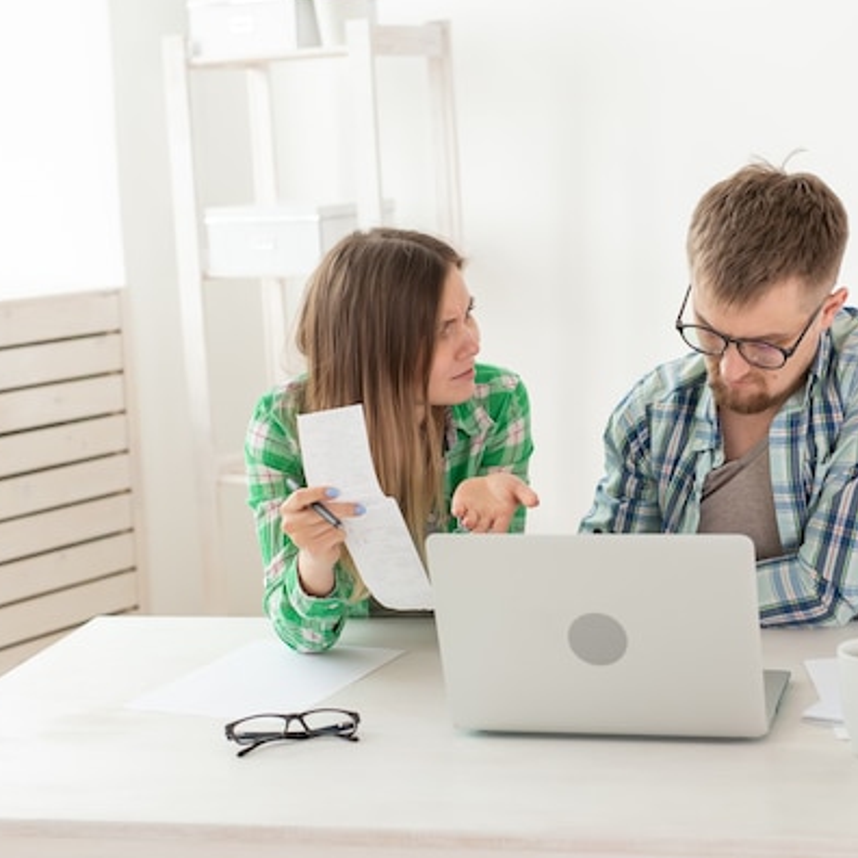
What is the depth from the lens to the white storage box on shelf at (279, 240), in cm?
369.5
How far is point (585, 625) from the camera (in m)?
1.63
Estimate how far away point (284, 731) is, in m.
1.73
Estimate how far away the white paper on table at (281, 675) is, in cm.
191.7
